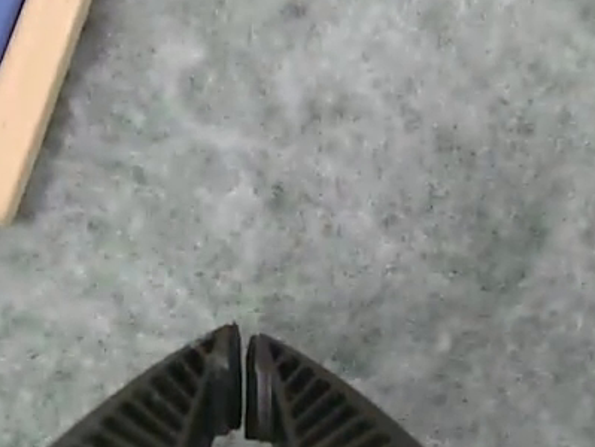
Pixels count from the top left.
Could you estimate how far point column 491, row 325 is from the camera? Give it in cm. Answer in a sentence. From the look of it, point column 491, row 325 is 15.5 centimetres from the camera.
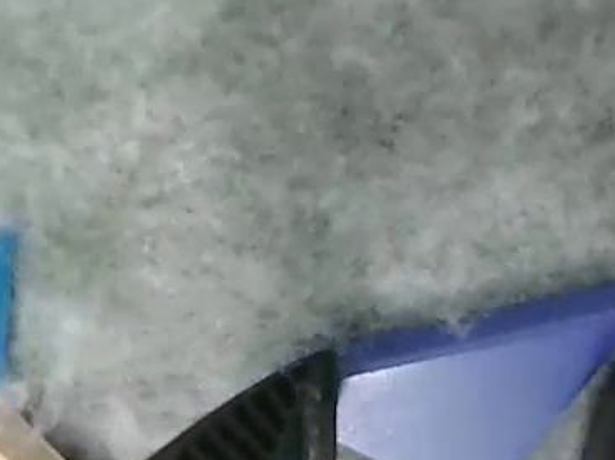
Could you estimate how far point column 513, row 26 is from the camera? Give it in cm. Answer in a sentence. From the look of it, point column 513, row 26 is 9.6 centimetres from the camera.
